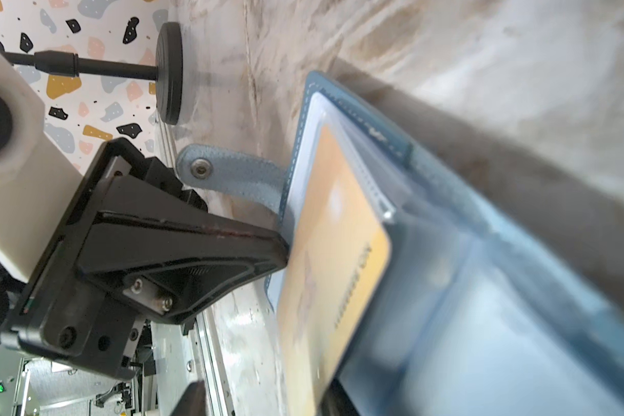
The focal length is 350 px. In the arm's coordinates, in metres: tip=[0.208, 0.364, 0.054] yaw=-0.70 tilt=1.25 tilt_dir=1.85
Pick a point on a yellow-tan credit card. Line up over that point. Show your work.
Yellow-tan credit card: pixel (350, 270)
Spot straight below the gripper: (308, 388)
Error right in the picture ≈ 0.027 m
Error up in the picture ≈ 0.035 m
Picture right, in the arm's axes = (cos(yaw), sin(yaw)) = (cos(-0.70), sin(-0.70)) = (0.765, -0.644)
Picture up, in the arm's axes = (-sin(yaw), cos(yaw)) = (0.644, 0.765)
Move = error right × picture right + error up × picture up = 0.027 × (0.765, -0.644) + 0.035 × (0.644, 0.765) = (0.043, 0.009) m
Goal = tip + move = (0.208, 0.364) + (0.043, 0.009) = (0.251, 0.373) m
Length of the move = √(0.043² + 0.009²) = 0.044 m
Lined up to begin with (within 0.02 m)? 0.044 ≥ 0.02, so no
